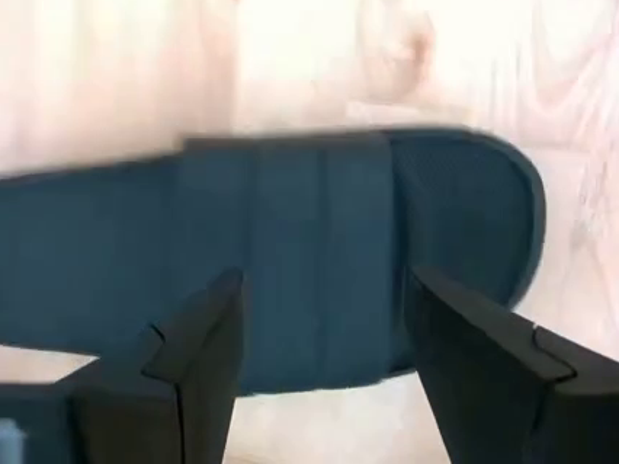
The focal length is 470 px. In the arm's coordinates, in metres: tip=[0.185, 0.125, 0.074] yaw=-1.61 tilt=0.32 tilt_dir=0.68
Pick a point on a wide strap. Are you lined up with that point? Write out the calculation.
Wide strap: pixel (313, 217)
Where the gripper would land: (340, 248)
Gap right in the picture ~ -0.008 m
Gap up in the picture ~ 0.010 m
Picture right, in the arm's axes = (cos(yaw), sin(yaw)) = (cos(-1.61), sin(-1.61)) = (-0.039, -0.999)
Picture up, in the arm's axes = (-sin(yaw), cos(yaw)) = (0.999, -0.039)
Move = gap right * picture right + gap up * picture up = -0.008 * (-0.039, -0.999) + 0.010 * (0.999, -0.039) = (0.010, 0.008) m
Target = tip + move = (0.185, 0.125) + (0.010, 0.008) = (0.195, 0.133) m
Distance to move = sqrt(0.010**2 + 0.008**2) = 0.013 m
Lined up (within 0.02 m)? 0.013 < 0.02, so yes
